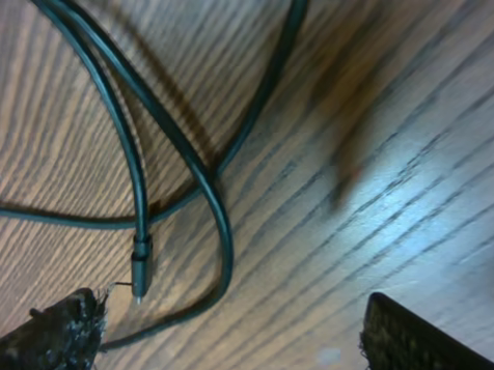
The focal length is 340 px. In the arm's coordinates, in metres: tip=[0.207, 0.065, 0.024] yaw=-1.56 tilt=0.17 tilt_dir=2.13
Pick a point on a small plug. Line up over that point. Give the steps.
Small plug: pixel (142, 253)
Where the gripper would land: (252, 231)
Offset right in the image ≈ -0.041 m
Offset up in the image ≈ -0.010 m
Image right, in the arm's axes = (cos(yaw), sin(yaw)) = (cos(-1.56), sin(-1.56)) = (0.011, -1.000)
Image up, in the arm's axes = (-sin(yaw), cos(yaw)) = (1.000, 0.011)
Move = offset right × image right + offset up × image up = -0.041 × (0.011, -1.000) + (-0.010) × (1.000, 0.011) = (-0.010, 0.041) m
Goal = tip + move = (0.207, 0.065) + (-0.010, 0.041) = (0.197, 0.106) m
Distance to move = √((-0.010)² + 0.041²) = 0.042 m
Lined up before the move (within 0.02 m)? 0.042 ≥ 0.02, so no
